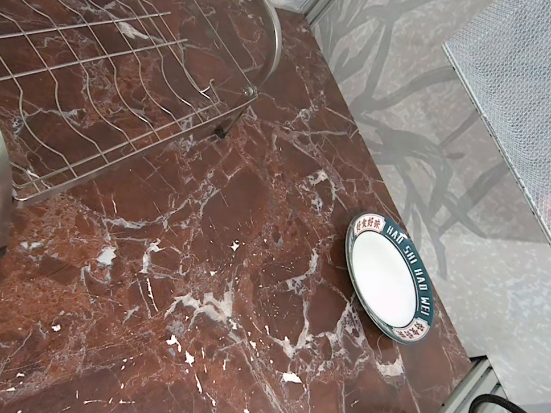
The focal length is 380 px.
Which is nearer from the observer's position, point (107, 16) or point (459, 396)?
point (107, 16)

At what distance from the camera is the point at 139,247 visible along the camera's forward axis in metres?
0.377

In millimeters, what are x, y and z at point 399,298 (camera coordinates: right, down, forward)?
(193, 140, 630)

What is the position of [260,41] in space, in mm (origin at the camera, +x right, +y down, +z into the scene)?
(-31, -260, 691)

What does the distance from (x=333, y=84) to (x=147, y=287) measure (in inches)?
22.54

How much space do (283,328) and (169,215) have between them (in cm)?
18.4

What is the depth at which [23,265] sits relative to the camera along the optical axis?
299 millimetres

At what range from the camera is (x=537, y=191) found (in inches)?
22.99

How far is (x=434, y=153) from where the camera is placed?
0.764 metres

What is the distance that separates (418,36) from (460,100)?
135 millimetres

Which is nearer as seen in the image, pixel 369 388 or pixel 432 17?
pixel 369 388

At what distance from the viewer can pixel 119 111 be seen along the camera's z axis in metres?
0.434

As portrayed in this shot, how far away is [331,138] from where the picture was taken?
0.712 m

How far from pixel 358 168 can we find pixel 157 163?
40.6cm

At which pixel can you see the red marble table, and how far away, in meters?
(38,324), 0.287 meters

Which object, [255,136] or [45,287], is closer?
[45,287]

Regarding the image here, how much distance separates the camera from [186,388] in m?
0.346

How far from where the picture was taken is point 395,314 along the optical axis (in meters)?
0.604
